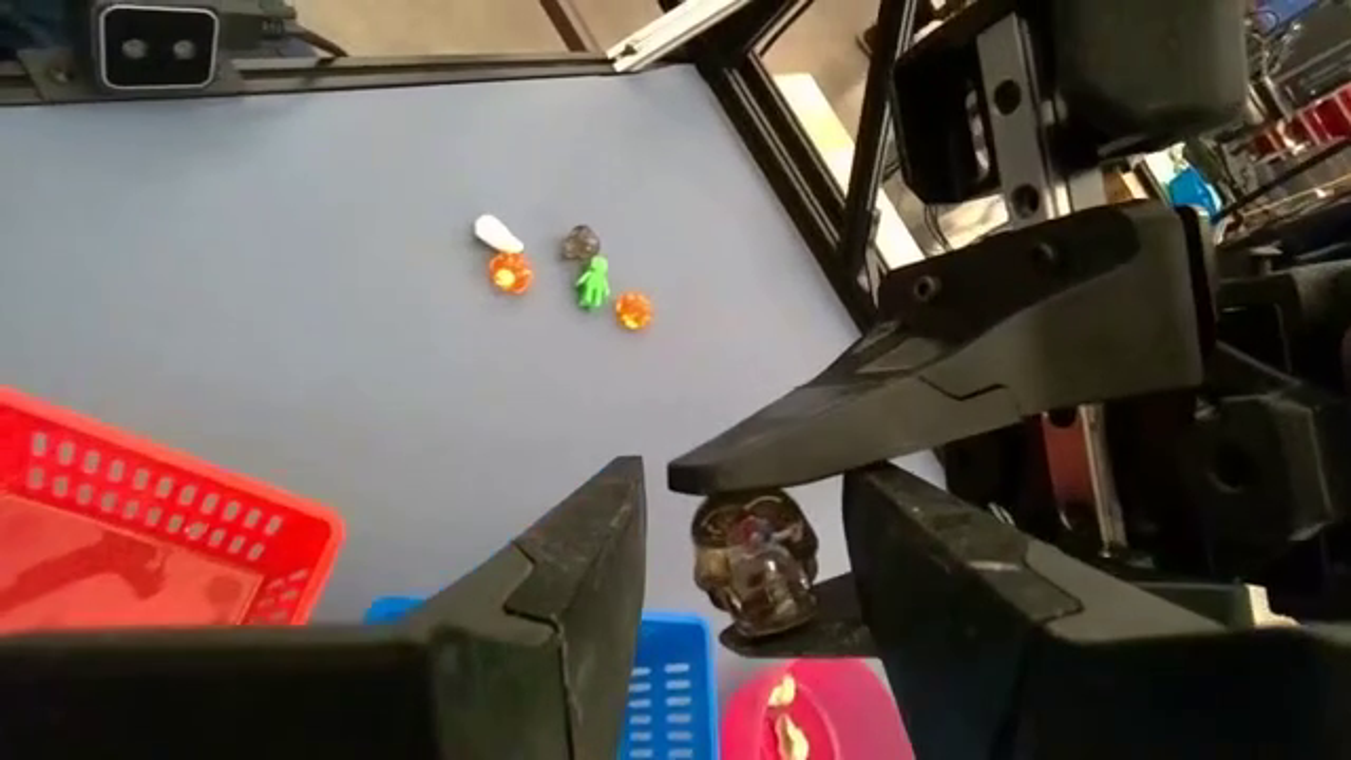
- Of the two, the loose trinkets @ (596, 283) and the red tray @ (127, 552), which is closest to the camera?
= red tray
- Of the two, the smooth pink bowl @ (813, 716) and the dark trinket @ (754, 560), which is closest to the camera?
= dark trinket
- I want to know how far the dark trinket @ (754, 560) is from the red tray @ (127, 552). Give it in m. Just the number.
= 0.254
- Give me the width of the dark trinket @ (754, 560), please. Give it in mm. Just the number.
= 18
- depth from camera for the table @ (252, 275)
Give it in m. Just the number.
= 0.309
